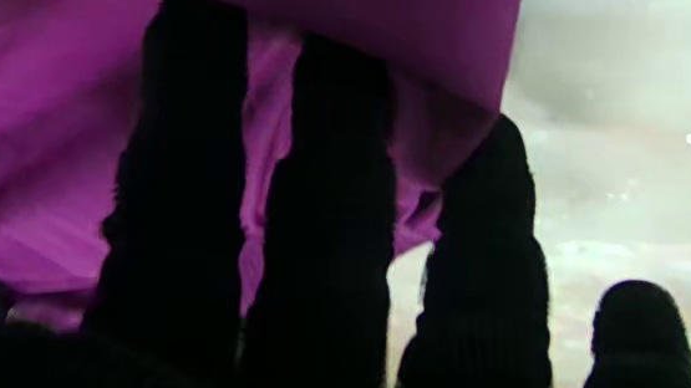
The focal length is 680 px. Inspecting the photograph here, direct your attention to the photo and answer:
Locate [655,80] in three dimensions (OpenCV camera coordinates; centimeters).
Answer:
(7.0, -2.6, 15.7)

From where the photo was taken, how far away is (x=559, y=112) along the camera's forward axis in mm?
174

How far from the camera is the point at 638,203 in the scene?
208 millimetres

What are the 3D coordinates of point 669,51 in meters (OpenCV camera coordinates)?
(0.069, -0.031, 0.147)

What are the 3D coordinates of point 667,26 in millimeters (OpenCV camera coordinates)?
(65, -34, 141)

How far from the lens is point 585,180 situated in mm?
201

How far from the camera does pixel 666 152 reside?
182mm

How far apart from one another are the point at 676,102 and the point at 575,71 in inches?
0.98

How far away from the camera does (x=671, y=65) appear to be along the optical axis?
15.1cm

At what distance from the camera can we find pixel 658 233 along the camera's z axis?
0.735 ft

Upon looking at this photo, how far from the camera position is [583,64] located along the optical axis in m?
0.155

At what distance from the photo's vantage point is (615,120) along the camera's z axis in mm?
172

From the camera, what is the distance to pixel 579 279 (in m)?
0.266
